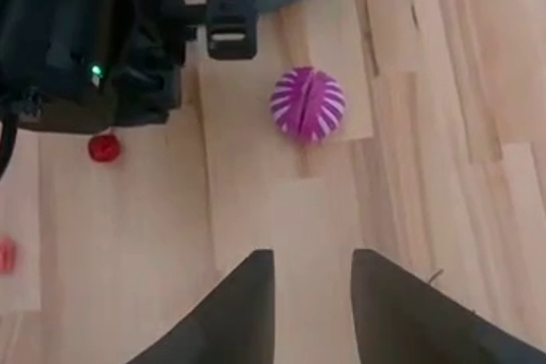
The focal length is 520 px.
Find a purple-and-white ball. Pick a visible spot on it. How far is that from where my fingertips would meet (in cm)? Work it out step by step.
Where the fingertips would meet: pixel (320, 266), depth ≈ 10.9 cm
Purple-and-white ball: pixel (308, 99), depth ≈ 38.3 cm
Forward = object depth − fingertip depth = 38.3 − 10.9 = 27.4 cm
Right of the fingertips ≈ 1.8 cm
Down from the fingertips ≈ -7.7 cm
Total distance = √(forward² + right² + down²) = √(27.4² + 1.8² + (-7.7)²) = 28.5 cm
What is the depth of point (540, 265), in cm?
38.6
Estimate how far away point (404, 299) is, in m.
0.08
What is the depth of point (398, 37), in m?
0.43
